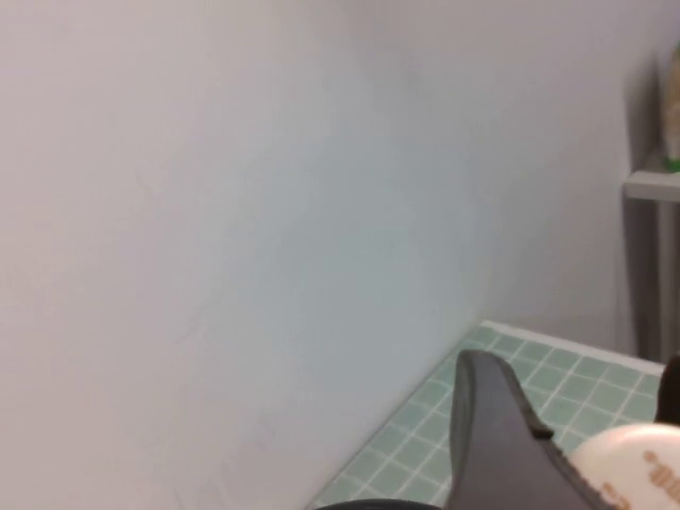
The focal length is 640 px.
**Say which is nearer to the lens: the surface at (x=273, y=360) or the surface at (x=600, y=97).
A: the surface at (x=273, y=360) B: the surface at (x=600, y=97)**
A

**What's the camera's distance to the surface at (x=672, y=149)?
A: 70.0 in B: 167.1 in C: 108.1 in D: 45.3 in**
D

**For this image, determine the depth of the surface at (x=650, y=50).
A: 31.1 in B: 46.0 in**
B

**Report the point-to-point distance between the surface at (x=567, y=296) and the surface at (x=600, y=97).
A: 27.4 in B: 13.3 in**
B

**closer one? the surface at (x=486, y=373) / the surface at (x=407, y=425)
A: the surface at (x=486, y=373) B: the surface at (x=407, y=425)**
A

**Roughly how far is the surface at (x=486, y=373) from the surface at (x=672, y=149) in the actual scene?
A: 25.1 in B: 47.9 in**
B

